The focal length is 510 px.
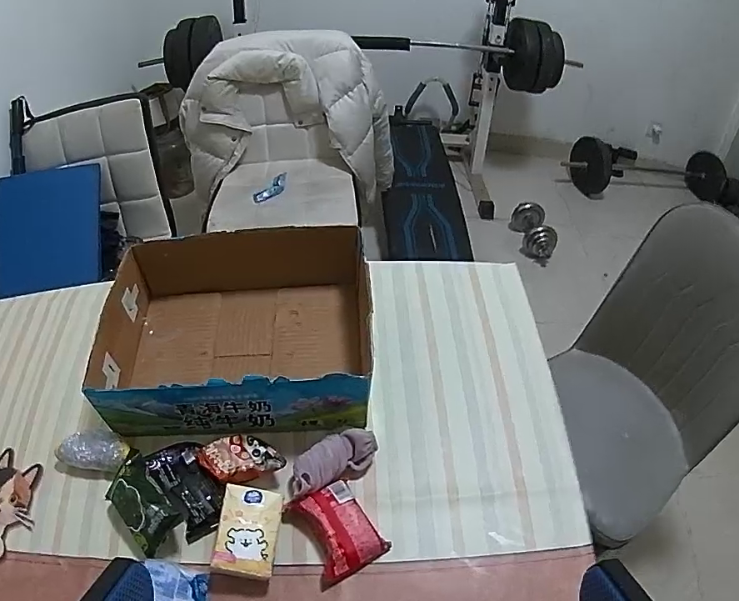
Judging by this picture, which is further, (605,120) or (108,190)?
(605,120)

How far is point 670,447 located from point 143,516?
3.239 ft

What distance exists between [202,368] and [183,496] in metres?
0.195

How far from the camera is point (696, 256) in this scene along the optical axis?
849 mm

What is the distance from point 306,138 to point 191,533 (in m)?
1.296

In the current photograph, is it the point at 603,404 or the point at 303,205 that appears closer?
the point at 603,404

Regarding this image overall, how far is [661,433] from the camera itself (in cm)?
93.7

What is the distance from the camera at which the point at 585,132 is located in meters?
2.425

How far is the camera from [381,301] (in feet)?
2.505

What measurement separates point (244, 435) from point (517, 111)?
2278 millimetres

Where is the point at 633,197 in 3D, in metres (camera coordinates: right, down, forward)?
(1.326, -0.590, 2.351)

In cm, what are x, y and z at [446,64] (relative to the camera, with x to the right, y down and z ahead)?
(33.9, -108.6, 213.6)

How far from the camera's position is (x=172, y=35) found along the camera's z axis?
1.648 metres

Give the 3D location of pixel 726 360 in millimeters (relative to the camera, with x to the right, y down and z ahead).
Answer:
(693, 77, 819)

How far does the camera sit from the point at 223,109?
1.429 meters

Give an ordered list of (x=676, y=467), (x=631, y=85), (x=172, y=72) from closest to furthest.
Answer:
1. (x=676, y=467)
2. (x=172, y=72)
3. (x=631, y=85)

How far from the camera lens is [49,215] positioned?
1103mm

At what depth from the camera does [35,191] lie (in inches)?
42.90

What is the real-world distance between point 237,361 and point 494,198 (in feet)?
5.790

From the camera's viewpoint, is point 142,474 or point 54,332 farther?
point 54,332

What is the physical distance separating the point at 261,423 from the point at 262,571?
0.593ft

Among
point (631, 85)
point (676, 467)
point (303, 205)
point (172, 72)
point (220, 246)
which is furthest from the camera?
point (631, 85)

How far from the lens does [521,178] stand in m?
2.334
